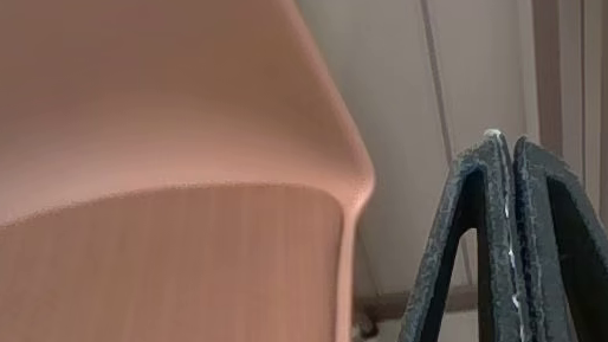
From the camera's viewpoint, the closer of the point at [411, 98] and the point at [192, 180] is the point at [192, 180].
In the comparison between the point at [46, 36] and the point at [607, 109], the closer to the camera is the point at [607, 109].
The range from the camera to the point at [311, 122] is 23.4 inches.
The distance from the camera to the point at [369, 116] is 31.7 inches.
The point at [207, 310] sits 21.1 inches from the camera.
